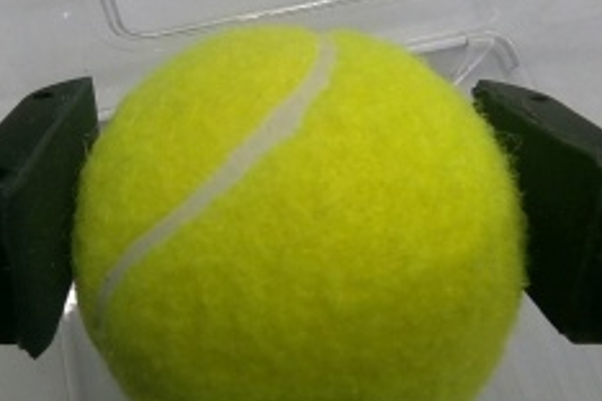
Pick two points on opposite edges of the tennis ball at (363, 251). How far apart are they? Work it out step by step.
Real size ≈ 6.7 cm
Edges: (75, 251), (520, 251)
Apparent size = 520 - 75 = 445 px
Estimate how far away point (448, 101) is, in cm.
8.5
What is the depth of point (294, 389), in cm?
7.1
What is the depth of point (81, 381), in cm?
14.3
